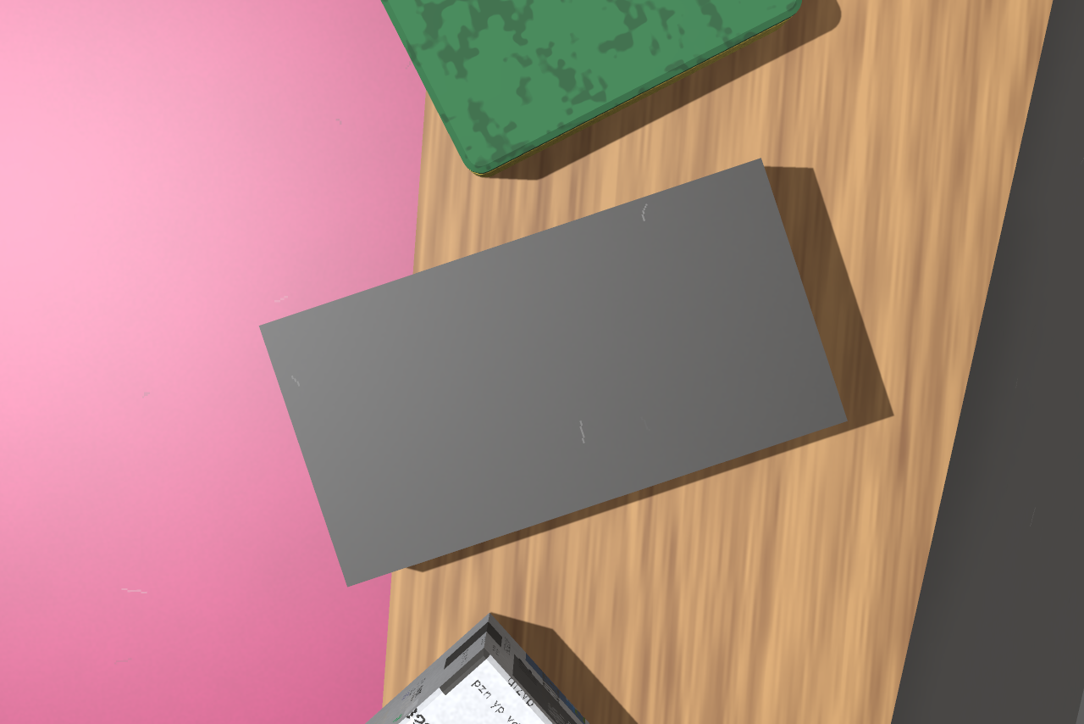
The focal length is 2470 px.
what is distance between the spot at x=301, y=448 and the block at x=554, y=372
The 3D distance between the spot at x=301, y=448 and the block at x=554, y=372 comes to 40 mm.
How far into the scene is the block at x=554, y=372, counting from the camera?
In camera coordinates, the block at x=554, y=372 has a depth of 374 mm.
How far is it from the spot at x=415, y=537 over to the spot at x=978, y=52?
The spot at x=978, y=52 lies at a distance from the spot at x=415, y=537 of about 124 mm.
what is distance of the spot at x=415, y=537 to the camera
The depth of the spot at x=415, y=537 is 375 mm.
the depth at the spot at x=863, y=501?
The camera is separated from the spot at x=863, y=501 by 410 mm.
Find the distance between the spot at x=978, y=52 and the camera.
Seen from the camera, the spot at x=978, y=52 lies at a depth of 407 mm.
